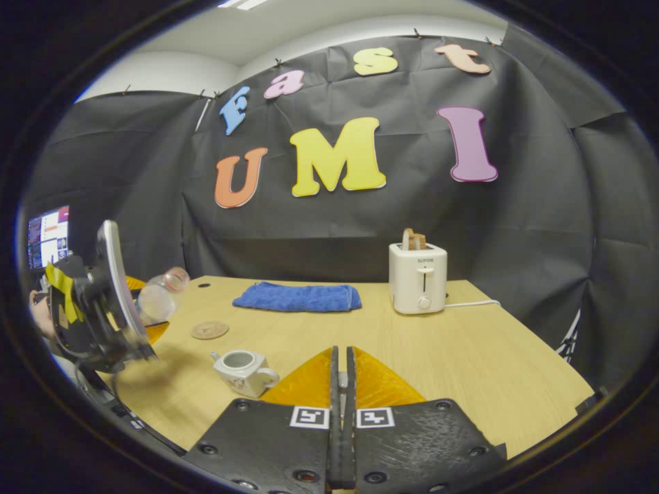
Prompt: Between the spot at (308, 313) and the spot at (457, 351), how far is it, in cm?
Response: About 36.3 centimetres.

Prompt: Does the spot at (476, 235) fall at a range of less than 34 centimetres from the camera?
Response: No

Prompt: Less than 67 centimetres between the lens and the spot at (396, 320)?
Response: Yes

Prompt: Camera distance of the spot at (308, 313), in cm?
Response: Approximately 54.0 centimetres.

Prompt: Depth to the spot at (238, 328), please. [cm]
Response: Roughly 45.6 centimetres from the viewpoint.

